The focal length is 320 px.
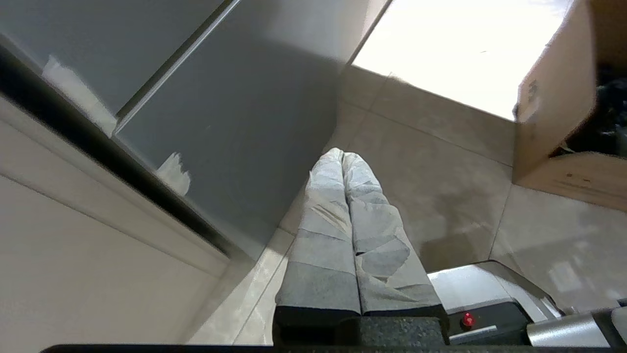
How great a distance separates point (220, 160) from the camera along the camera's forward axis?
0.596 metres

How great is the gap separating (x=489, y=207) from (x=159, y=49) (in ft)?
3.496

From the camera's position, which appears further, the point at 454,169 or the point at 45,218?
the point at 454,169

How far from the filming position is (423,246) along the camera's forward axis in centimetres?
102.5

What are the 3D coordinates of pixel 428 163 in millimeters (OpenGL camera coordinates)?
(415, 65, -1146)

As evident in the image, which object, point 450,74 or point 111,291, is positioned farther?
point 450,74

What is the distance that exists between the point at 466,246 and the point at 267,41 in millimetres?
866

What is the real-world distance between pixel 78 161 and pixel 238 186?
31.6 cm

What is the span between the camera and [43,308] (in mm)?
485

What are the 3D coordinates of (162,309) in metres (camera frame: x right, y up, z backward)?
(-0.381, -0.322, -0.796)

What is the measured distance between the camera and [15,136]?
356mm

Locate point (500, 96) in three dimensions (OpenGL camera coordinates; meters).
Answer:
(0.737, 0.332, -1.245)

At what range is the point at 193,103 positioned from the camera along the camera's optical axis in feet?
1.523

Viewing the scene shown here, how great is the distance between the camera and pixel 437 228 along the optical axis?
1.046 metres

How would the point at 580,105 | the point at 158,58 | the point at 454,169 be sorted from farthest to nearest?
1. the point at 454,169
2. the point at 580,105
3. the point at 158,58

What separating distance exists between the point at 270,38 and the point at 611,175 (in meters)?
0.977

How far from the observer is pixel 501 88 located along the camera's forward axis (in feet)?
4.135

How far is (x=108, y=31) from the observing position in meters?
0.321

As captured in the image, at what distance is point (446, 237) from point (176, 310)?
0.847 metres

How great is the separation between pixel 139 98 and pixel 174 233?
0.402m

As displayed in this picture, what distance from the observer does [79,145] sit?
441 mm

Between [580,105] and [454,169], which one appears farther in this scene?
[454,169]

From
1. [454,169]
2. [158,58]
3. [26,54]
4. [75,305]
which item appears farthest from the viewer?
[454,169]
